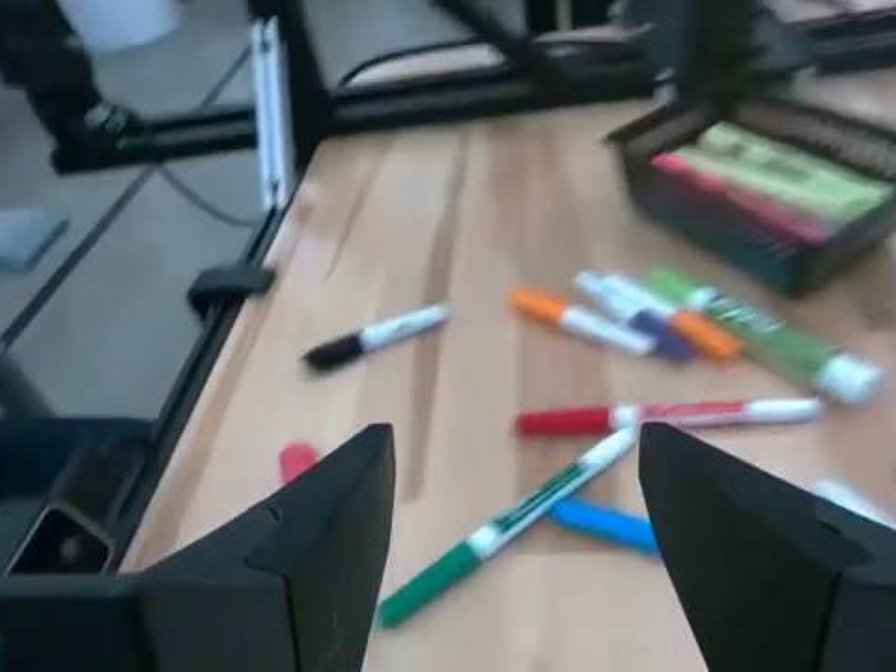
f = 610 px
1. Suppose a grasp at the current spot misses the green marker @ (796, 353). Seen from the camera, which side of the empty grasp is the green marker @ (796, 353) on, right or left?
Right
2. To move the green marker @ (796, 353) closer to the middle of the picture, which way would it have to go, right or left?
Left
